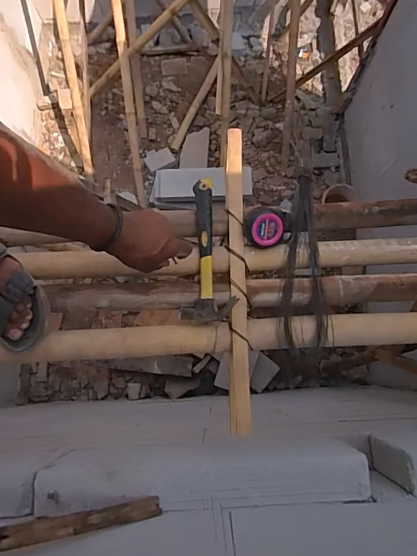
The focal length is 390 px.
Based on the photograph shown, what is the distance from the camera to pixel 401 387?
229.5 cm

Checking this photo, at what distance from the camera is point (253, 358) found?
2506 mm

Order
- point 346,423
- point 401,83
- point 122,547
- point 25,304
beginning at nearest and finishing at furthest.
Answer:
point 122,547, point 25,304, point 346,423, point 401,83

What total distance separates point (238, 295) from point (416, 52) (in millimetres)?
2205

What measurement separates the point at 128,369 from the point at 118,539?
2.18 metres

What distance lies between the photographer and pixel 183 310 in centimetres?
71.5

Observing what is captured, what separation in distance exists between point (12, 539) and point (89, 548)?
0.353 ft

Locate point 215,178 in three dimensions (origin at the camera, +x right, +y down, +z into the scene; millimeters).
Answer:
(50, -707, 2798)

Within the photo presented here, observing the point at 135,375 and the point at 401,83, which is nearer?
the point at 401,83

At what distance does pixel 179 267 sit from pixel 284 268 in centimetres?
19.5

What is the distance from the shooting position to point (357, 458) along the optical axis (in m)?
0.74

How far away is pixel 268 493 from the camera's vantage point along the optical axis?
750 mm

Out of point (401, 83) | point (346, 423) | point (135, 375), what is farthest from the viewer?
point (135, 375)

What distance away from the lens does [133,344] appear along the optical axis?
70.3 centimetres

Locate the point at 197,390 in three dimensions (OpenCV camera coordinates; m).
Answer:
(-0.074, 0.743, 2.619)

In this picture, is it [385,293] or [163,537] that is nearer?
[163,537]

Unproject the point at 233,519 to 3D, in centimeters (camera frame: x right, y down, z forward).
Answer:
(4.2, 40.9, 67.0)

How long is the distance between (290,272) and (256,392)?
208.1 centimetres

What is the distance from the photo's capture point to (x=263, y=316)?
739mm

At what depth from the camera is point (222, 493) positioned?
75.4 cm

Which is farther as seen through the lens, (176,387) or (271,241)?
(176,387)

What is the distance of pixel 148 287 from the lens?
723 millimetres

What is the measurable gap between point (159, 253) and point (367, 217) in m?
0.45
